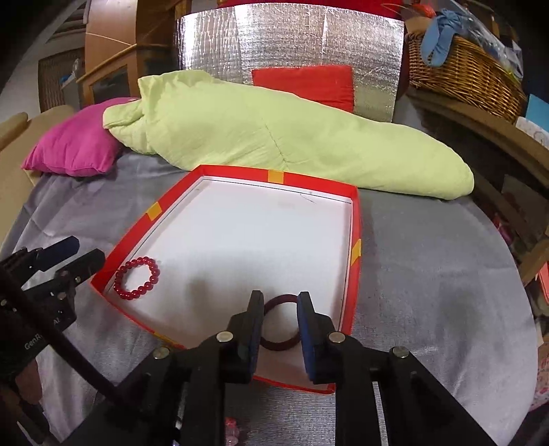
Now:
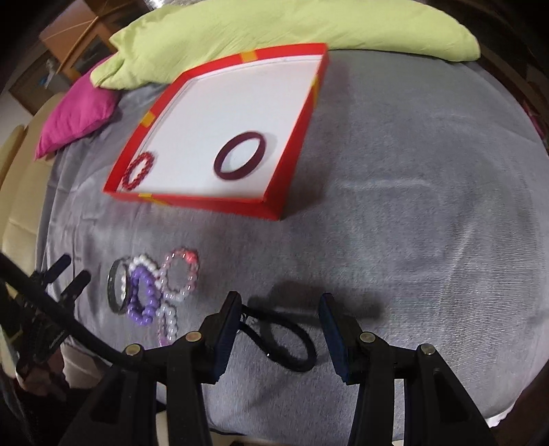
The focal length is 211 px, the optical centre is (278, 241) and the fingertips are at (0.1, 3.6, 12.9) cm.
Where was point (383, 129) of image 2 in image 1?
[404, 300]
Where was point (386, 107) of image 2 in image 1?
[405, 272]
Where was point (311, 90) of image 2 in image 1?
[355, 261]
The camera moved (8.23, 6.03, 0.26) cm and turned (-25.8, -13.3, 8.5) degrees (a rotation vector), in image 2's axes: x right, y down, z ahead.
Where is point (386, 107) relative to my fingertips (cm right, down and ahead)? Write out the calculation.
Same point in image 1: (405, 272)
Lens distortion: noticeable, but triangulation still works here
Without the rotation = (405, 272) rotated by (25.8, 13.3, -8.5) degrees = (493, 141)
Parallax in x = 493 - 386 = 107 px
Pixels from centre = 493 - 278 = 215 px
Depth = (focal length * move right - pixels from centre * move ahead) / parallax = (211 * 8.23 - 215 * 0.26) / 107 = (1736.53 - 55.9) / 107 = 1680.63 / 107 = 15.7 cm
Right of the camera: about 10.8 cm
Down from the camera: about -13.2 cm
From the fingertips = (right, down, depth) - fingertips = (10.8, -13.2, 15.7) - (0.1, 3.6, 12.9) = (10.7, -16.8, 2.8) cm
Between the fingers? no
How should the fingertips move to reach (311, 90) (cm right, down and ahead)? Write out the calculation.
Same point in image 1: (355, 261)
Lens distortion: noticeable, but triangulation still works here
Without the rotation = (355, 261) rotated by (25.8, 13.3, -8.5) degrees = (422, 139)
Parallax in x = 422 - 311 = 111 px
Pixels from centre = 422 - 278 = 144 px
Depth = (focal length * move right - pixels from centre * move ahead) / parallax = (211 * 8.23 - 144 * 0.26) / 111 = (1736.53 - 37.44) / 111 = 1699.09 / 111 = 15.3 cm
Right of the camera: about 3.0 cm
Down from the camera: about -13.7 cm
From the fingertips = (right, down, depth) - fingertips = (3.0, -13.7, 15.3) - (0.1, 3.6, 12.9) = (2.9, -17.3, 2.4) cm
Between the fingers? no
